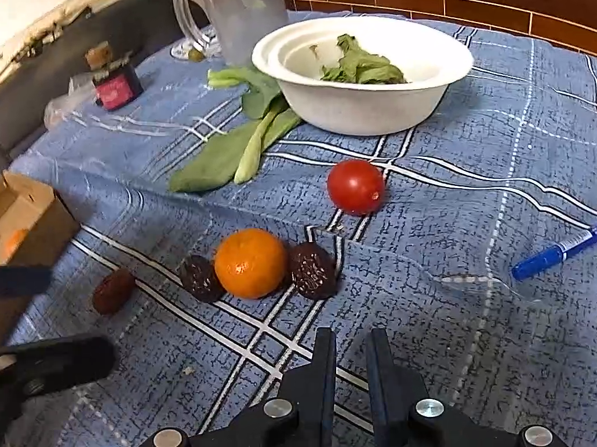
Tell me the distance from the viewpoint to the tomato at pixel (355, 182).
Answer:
About 18.1 cm from the camera.
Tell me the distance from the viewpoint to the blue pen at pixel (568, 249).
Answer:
About 15.3 cm from the camera.
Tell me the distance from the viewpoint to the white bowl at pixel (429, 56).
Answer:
About 23.6 cm from the camera.
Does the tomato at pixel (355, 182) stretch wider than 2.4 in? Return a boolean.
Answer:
False
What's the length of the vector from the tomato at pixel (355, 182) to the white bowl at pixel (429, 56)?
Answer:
Just about 13.6 cm.
